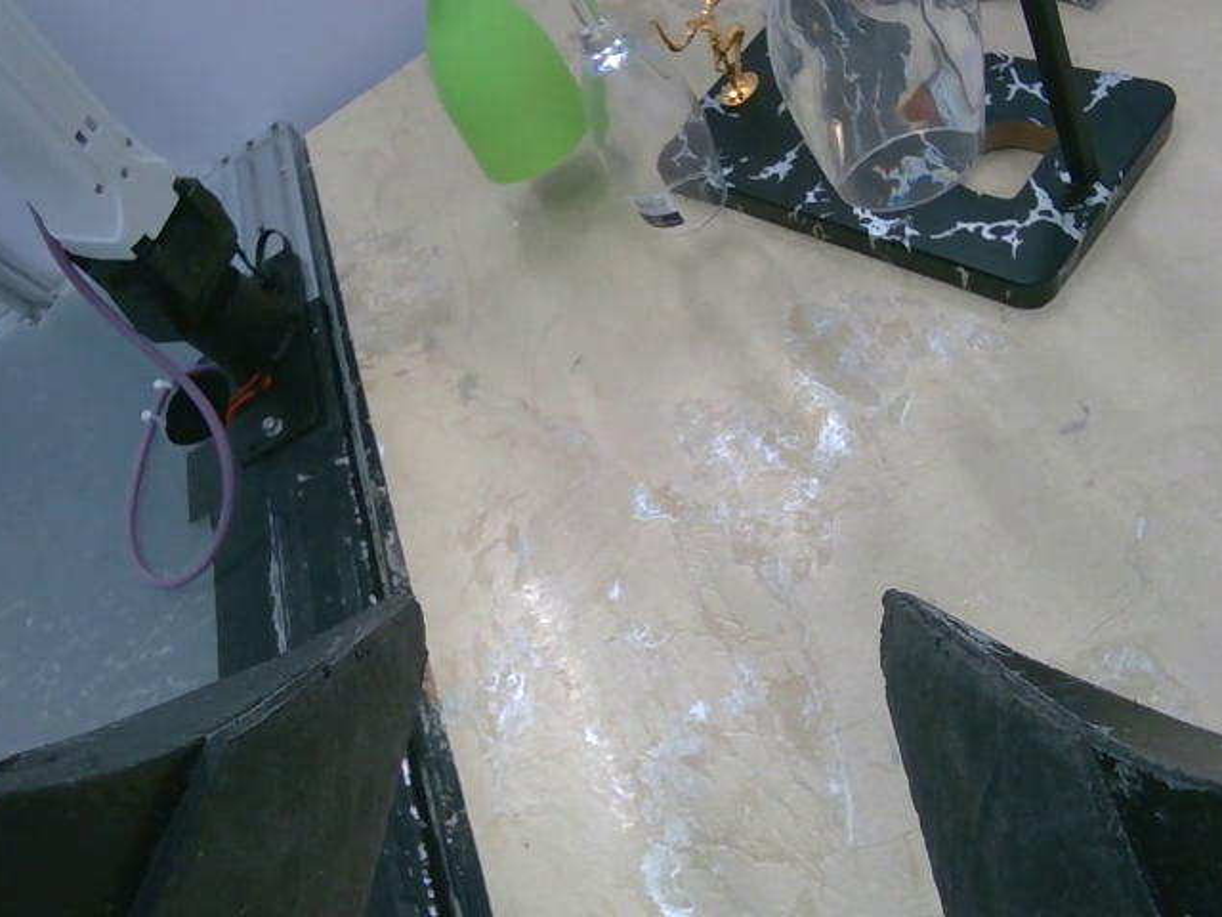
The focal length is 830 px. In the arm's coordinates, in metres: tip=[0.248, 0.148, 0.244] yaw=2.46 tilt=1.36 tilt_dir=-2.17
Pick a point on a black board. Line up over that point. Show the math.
Black board: at (1018, 220)
Going straight down, the gripper lands at: (864, 804)
Gap right in the picture ≈ 0.115 m
Gap up in the picture ≈ 0.260 m
Picture right, in the arm's axes = (cos(yaw), sin(yaw)) = (cos(2.46), sin(2.46)) = (-0.777, 0.630)
Picture up, in the arm's axes = (-sin(yaw), cos(yaw)) = (-0.630, -0.777)
Move = gap right × picture right + gap up × picture up = 0.115 × (-0.777, 0.630) + 0.260 × (-0.630, -0.777) = (-0.253, -0.130) m
Goal = tip + move = (0.248, 0.148) + (-0.253, -0.130) = (-0.005, 0.018) m
Distance to move = √((-0.253)² + (-0.130)²) = 0.284 m
Lined up before the move (within 0.02 m)? 0.284 ≥ 0.02, so no
